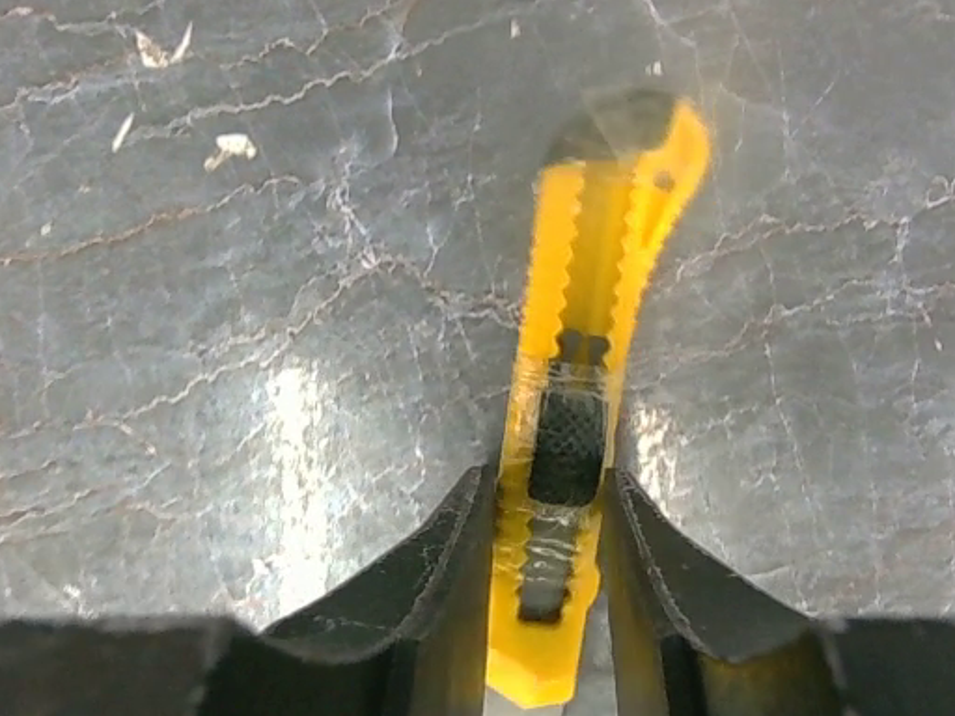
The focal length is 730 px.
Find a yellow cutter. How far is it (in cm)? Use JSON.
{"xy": [623, 170], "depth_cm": 14.7}
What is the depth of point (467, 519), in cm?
11.2
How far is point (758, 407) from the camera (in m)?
0.158
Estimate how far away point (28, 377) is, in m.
0.153
